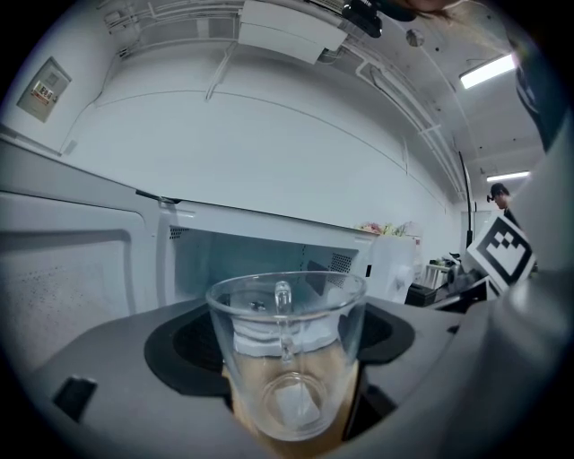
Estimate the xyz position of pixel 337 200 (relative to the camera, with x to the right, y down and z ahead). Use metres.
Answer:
(0.472, -0.268, 1.191)

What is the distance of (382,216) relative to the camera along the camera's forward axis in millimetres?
1381

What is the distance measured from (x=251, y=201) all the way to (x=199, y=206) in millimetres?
855

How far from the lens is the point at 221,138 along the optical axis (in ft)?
2.912

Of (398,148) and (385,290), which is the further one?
(398,148)

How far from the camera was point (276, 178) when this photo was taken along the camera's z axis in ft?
3.365

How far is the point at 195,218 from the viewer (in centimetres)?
14.9

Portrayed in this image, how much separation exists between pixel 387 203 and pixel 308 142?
1.171 m

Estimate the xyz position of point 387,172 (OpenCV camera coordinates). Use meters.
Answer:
(1.308, -0.734, 1.434)

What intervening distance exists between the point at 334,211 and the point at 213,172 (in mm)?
1055

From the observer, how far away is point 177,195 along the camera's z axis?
0.805 m

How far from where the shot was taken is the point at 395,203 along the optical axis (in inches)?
57.98

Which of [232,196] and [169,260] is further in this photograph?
[232,196]

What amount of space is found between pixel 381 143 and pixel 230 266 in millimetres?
2189

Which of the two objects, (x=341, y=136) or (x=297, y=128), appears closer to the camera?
(x=297, y=128)

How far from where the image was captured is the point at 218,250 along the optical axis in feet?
1.293

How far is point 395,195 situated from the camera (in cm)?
147.5

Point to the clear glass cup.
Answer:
[287, 354]
